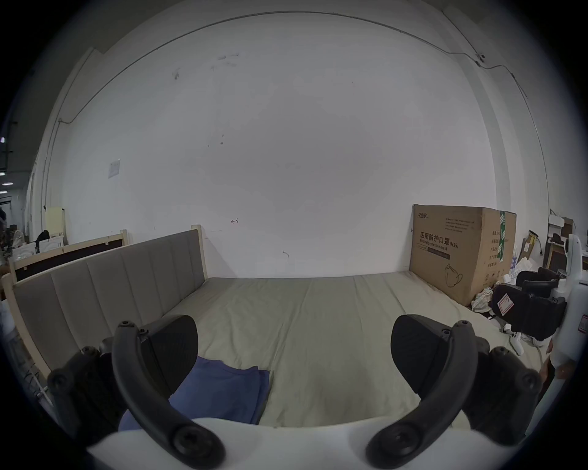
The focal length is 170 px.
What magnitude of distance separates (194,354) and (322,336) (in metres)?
0.585

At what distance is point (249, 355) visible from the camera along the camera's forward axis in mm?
456

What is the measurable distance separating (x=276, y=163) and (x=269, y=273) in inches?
27.96

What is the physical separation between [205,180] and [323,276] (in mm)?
1024

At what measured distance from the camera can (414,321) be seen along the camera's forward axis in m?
0.064

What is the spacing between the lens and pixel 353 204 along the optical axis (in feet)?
3.485

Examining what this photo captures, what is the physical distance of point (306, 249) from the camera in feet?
3.635

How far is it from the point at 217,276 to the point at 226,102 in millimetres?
1265

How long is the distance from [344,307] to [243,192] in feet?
2.891

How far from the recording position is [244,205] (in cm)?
106.8

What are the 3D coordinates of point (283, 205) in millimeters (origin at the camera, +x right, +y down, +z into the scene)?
(-66, -191, 1067)

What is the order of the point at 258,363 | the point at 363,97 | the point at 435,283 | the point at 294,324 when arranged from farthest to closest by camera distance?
the point at 363,97 > the point at 435,283 > the point at 294,324 > the point at 258,363

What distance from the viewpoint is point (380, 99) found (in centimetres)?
92.1

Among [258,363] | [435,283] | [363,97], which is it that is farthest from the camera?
[363,97]

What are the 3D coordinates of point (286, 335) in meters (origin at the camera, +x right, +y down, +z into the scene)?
(-0.027, 0.359, 0.562)

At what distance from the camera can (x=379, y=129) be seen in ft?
3.171

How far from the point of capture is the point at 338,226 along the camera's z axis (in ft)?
3.560

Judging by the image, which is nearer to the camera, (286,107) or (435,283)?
(435,283)

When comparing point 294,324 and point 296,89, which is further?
point 296,89

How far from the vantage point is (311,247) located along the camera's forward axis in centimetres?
110.5

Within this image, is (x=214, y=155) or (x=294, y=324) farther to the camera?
(x=214, y=155)

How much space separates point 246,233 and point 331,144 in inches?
31.36

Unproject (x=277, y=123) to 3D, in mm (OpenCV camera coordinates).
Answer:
(-107, -732, 981)
